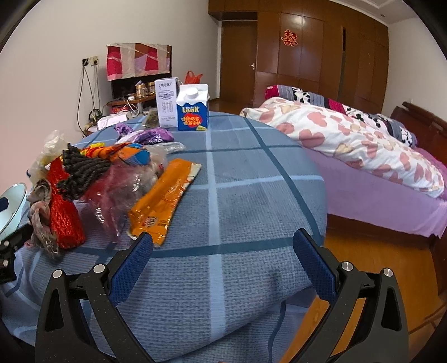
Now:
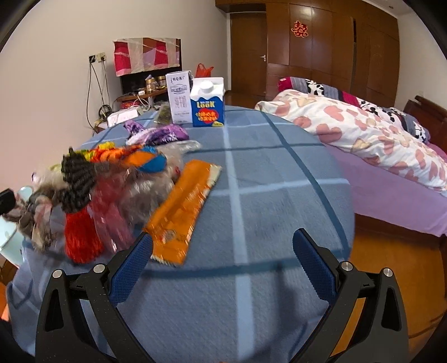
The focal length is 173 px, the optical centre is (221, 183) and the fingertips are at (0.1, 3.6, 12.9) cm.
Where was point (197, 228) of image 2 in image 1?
[177, 216]
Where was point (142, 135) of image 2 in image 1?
[131, 137]
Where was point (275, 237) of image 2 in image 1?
[247, 223]
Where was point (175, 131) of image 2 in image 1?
[161, 133]
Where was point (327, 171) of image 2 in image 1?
[301, 169]
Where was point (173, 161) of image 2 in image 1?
[157, 159]
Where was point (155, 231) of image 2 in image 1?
[139, 218]
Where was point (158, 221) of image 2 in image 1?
[142, 208]
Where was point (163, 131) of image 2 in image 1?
[150, 133]
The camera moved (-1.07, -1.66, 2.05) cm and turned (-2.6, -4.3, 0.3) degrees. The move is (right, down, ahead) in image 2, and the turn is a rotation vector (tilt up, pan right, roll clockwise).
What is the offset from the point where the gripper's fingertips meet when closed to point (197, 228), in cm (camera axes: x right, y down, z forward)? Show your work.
Same point in image 1: (177, 216)
Lens distortion: small
Without the rotation = (177, 216) rotated by (2.6, 4.3, -0.3) degrees = (191, 208)
Disparity in y = 208 - 228 = -20 px
Pixels from centre = 208 - 183 = 25 px
Depth = (focal length * move down - pixels from centre * move ahead) / disparity = (173 * (-1.66) - 25 * 2.05) / (-20) = (-287.18 - 51.25) / (-20) = -338.43 / (-20) = 16.9 cm
Right of the camera ~ -2.3 cm
Down from the camera ~ 4.6 cm
Offset = (right, down, depth) - fingertips = (-2.3, 4.6, 16.9) - (0.1, 3.6, 12.9) = (-2.4, 1.0, 4.0) cm
Between the fingers? no
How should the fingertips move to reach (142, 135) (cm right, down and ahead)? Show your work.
Same point in image 1: (131, 137)
Lens distortion: too large to triangulate
Depth by eye ~ 30.2 cm
Right of the camera ~ -15.3 cm
Down from the camera ~ -9.3 cm
Offset = (right, down, depth) - fingertips = (-15.3, -9.3, 30.2) - (0.1, 3.6, 12.9) = (-15.4, -12.9, 17.3) cm
Between the fingers? no
